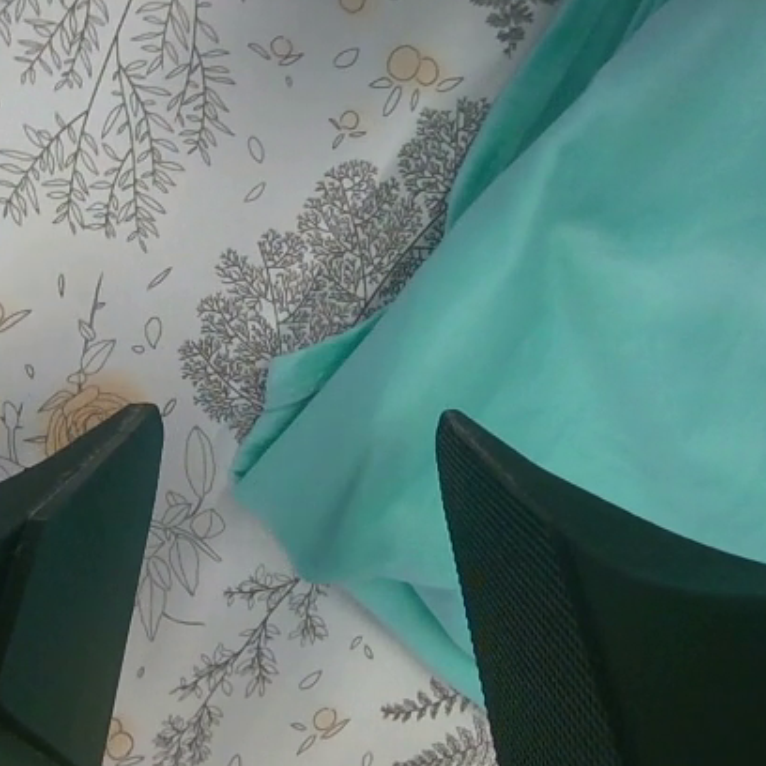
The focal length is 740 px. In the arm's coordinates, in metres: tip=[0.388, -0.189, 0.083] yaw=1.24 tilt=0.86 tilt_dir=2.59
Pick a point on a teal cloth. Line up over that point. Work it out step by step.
Teal cloth: pixel (661, 295)
Where the gripper would land: (238, 387)
Error right in the image ≈ 0.116 m
Error up in the image ≈ 0.027 m
Image right, in the arm's axes = (cos(yaw), sin(yaw)) = (cos(1.24), sin(1.24)) = (0.325, 0.946)
Image up, in the arm's axes = (-sin(yaw), cos(yaw)) = (-0.946, 0.325)
Move = error right * image right + error up * image up = 0.116 * (0.325, 0.946) + 0.027 * (-0.946, 0.325) = (0.012, 0.119) m
New position = tip + move = (0.388, -0.189) + (0.012, 0.119) = (0.400, -0.070) m
Distance to move = sqrt(0.012^2 + 0.119^2) = 0.120 m
Already lined up (within 0.02 m)? 0.120 >= 0.02, so no
